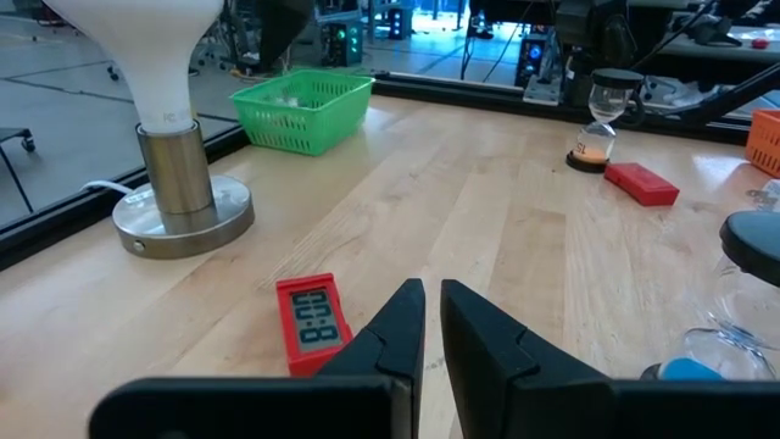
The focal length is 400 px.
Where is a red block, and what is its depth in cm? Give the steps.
Pixel: (635, 178)
Edge pixels: (612, 165), (671, 204)
Size in the image = √((671 - 612)² + (204 - 165)²) = 71 px
Real size ≈ 6.5 cm
Distance from the camera = focal length × real size / size in the image = 400 × 6.5 / 71 = 36.6 cm
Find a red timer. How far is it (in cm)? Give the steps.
Pixel: (315, 328)
Edge pixels: (282, 330), (344, 320)
Size in the image = √((344 - 282)² + (330 - 320)²) = 63 px
Real size ≈ 3.2 cm
Distance from the camera = focal length × real size / size in the image = 400 × 3.2 / 63 = 20.3 cm
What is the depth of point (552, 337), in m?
0.225
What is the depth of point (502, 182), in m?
0.393
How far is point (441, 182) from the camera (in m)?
0.389
